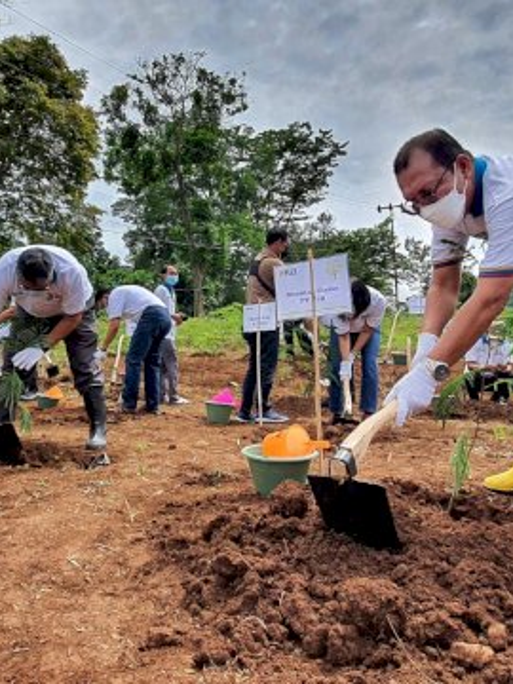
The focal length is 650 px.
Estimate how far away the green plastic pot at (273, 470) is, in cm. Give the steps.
Endpoints: (241, 455), (316, 455)
Actual size ≈ 35.1 cm
Size in the image = 316 − 241 = 75 px
Depth = focal length × actual size ÷ size in the image = 650 × 35.1 ÷ 75 = 304.2 cm
